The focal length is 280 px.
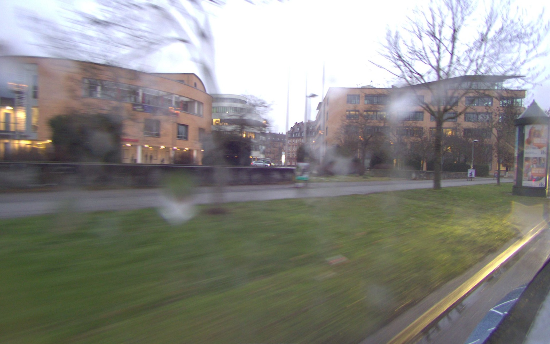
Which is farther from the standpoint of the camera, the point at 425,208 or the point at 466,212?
the point at 425,208

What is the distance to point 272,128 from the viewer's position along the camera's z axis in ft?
64.3

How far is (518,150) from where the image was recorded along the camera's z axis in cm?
1678

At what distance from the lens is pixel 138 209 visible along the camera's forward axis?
20.3ft

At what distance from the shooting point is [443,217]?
7.63 meters

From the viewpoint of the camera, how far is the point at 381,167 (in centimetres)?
3402

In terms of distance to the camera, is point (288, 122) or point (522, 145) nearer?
point (522, 145)

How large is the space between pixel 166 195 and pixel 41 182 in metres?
4.16

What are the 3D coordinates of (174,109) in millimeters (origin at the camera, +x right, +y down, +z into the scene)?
(-6976, -4076, 20363)

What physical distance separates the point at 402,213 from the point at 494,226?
203cm

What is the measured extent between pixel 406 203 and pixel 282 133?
564 inches

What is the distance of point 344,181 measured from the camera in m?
19.9

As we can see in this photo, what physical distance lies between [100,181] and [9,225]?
6.19 metres

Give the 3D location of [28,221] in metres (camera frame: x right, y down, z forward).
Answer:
(-4.16, 0.87, 4.88)

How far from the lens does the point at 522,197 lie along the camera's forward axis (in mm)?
13962

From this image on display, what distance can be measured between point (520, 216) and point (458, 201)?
2960mm

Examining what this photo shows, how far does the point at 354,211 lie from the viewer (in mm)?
7931

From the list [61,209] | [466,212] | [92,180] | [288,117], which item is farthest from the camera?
[288,117]

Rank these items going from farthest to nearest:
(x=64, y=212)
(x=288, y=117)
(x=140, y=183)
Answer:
(x=288, y=117), (x=140, y=183), (x=64, y=212)

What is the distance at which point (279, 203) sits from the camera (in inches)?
322

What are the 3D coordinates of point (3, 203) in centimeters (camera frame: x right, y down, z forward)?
(-644, 79, 683)

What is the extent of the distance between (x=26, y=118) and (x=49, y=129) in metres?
26.6

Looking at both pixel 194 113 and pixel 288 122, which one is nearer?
pixel 288 122
